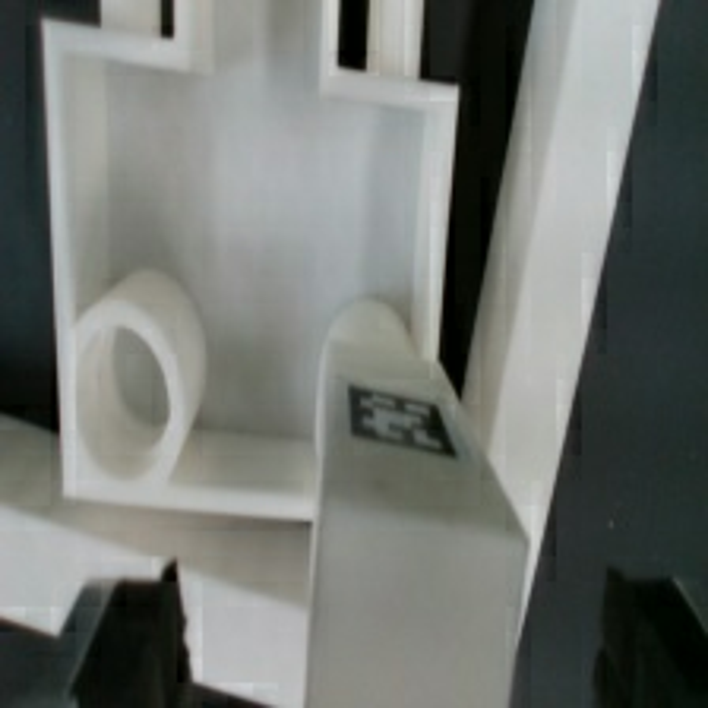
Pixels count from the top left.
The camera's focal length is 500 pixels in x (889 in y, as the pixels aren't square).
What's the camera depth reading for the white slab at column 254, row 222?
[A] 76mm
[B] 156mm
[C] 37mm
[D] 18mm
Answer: B
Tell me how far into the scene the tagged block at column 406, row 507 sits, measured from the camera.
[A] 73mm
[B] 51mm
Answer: A
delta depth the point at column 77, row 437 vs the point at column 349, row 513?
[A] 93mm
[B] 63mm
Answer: B
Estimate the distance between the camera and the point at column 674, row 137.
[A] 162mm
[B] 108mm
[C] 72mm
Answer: A
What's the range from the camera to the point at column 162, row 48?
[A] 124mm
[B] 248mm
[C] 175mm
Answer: A
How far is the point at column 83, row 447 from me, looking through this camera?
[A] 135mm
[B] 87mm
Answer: A
